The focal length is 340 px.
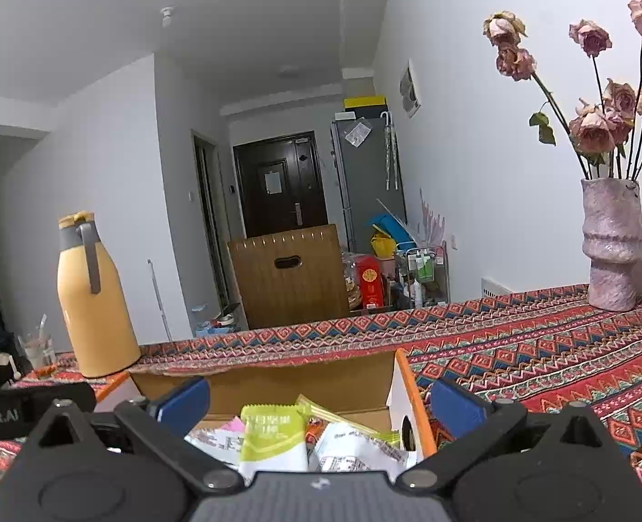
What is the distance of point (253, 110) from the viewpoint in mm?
4378

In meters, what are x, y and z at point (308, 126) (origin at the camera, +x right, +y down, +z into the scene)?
(-0.173, -1.949, 4.631)

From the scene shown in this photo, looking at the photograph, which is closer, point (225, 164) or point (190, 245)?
point (190, 245)

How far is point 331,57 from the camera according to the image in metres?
3.313

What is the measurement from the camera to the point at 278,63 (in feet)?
11.011

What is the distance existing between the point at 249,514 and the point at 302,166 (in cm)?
492.7

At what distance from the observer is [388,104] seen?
2.882 meters

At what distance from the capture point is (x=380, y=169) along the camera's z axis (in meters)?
2.983

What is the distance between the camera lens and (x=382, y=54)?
2683 millimetres

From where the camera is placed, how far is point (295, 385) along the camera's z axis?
13.32 inches

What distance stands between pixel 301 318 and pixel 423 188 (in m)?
1.530

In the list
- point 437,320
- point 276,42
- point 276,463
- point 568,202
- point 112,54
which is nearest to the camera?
point 276,463

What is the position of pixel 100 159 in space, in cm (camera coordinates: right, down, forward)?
(-199.2, -98.9, 252.8)

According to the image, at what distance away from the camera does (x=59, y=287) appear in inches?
20.03

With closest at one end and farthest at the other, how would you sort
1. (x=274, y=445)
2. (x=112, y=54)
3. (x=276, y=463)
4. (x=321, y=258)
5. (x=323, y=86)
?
(x=276, y=463)
(x=274, y=445)
(x=321, y=258)
(x=112, y=54)
(x=323, y=86)

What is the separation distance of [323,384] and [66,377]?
0.576 m

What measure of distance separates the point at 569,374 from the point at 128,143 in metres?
3.200

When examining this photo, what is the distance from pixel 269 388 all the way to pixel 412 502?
0.320m

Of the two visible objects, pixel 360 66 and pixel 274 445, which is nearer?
pixel 274 445

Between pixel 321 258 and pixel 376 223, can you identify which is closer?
pixel 321 258

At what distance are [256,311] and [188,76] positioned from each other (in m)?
3.243

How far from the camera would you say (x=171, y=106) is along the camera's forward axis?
2.811 m

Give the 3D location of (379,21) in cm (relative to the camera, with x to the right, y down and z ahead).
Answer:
(49.3, -211.8, 239.8)
